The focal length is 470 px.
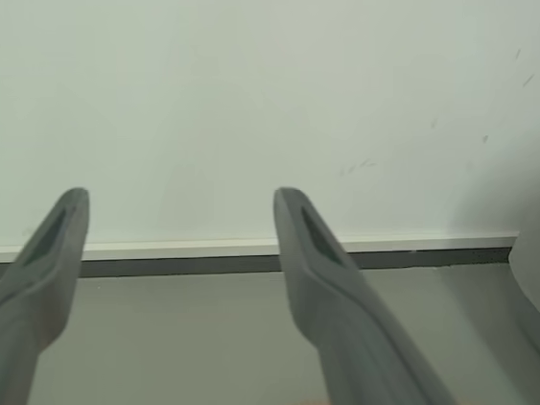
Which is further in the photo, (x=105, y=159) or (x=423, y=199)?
(x=423, y=199)

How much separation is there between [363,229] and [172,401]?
39.6 cm

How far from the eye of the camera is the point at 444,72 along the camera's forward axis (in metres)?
0.655

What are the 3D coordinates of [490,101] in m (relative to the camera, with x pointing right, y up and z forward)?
(0.302, 0.141, 0.697)

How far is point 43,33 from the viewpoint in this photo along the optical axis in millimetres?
500

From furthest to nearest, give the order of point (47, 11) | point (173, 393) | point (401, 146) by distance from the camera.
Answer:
point (401, 146)
point (173, 393)
point (47, 11)

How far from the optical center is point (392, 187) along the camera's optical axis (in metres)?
0.748

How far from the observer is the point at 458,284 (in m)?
0.835

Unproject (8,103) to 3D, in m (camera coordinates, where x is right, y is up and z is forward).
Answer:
(-0.326, 0.126, 0.533)

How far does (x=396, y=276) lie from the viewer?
83.1cm

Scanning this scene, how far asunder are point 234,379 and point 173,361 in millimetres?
87

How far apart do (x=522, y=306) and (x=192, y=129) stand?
0.513m

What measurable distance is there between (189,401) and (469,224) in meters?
0.532

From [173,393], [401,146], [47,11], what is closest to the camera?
[47,11]

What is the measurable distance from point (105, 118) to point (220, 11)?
0.646ft

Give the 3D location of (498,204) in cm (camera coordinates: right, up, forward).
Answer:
(36.1, -0.3, 81.3)

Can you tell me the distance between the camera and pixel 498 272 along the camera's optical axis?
865 millimetres

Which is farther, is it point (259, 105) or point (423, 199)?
point (423, 199)

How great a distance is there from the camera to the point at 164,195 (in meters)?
0.664

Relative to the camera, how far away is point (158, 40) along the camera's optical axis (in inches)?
21.22

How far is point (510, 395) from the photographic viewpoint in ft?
2.241

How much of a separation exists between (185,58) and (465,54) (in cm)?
36.4
